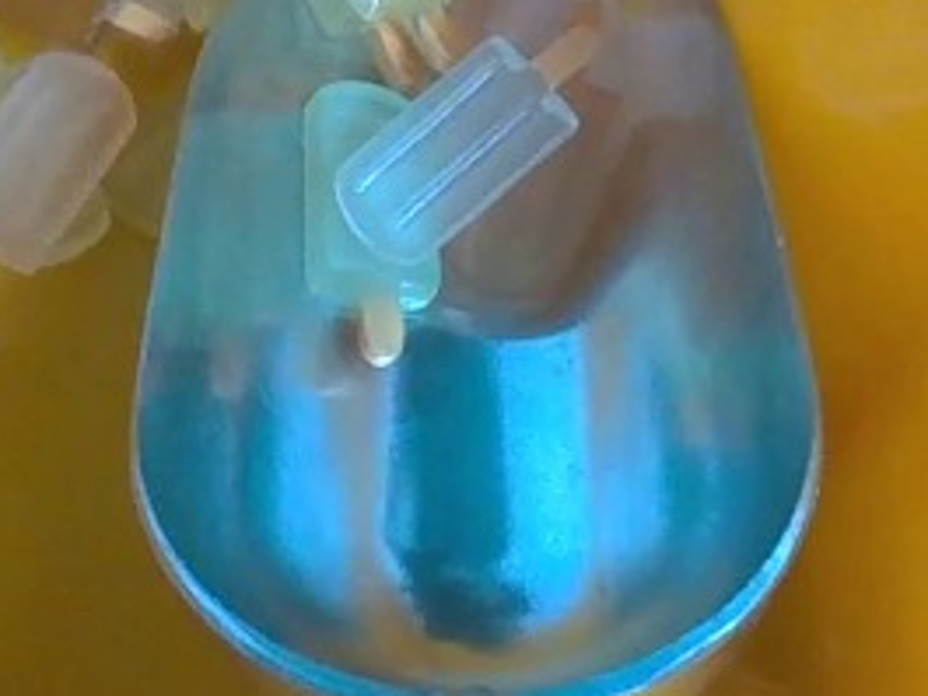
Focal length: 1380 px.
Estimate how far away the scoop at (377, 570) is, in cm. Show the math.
Physical size ≈ 4.5 cm
Edge pixels: (149, 530), (732, 633)
Size in the image = √((732 - 149)² + (633 - 530)²) = 592 px
Distance from the camera = focal length · physical size / size in the image = 1380 · 4.5 / 592 = 10.5 cm
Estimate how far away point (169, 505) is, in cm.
10.9
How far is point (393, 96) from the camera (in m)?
0.132
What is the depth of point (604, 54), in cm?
13.7
